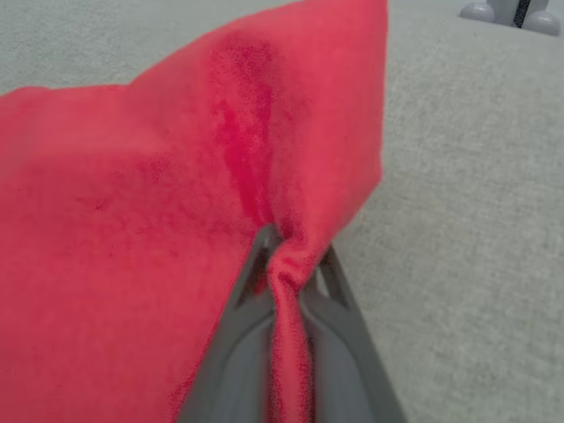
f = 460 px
Give the depth of the surface at (478,29) relative to the camera. Report lengths in inches. No need to be exact. Number only.
10
Find the depth of the surface at (378,250). Report lengths in inches. No need to be exact. Number only.
6
Tell me: the surface at (433,300) or the surface at (508,70), which is nearer the camera?
surface at (433,300)
Can you see whether the surface at (444,180) or the surface at (501,263) is farther from the camera?
surface at (444,180)
Tell me how far into the scene the surface at (534,95) sits, measured from the camera. Report lengths in inches. No need to be exact. Number only.
8
